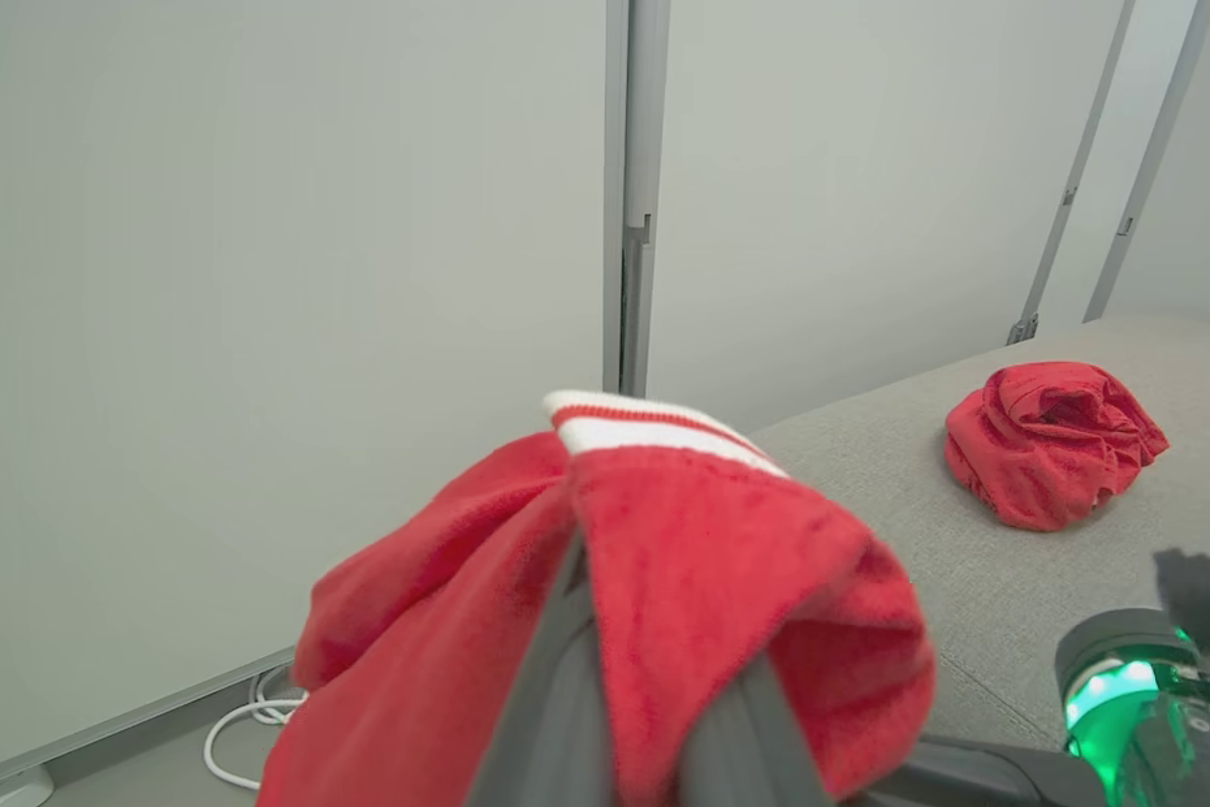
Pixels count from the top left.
| estimated width of the clothing @ column 1055, row 437 (cm) | 13.6 |
| the clothing @ column 1055, row 437 distance to camera (cm) | 45.4 |
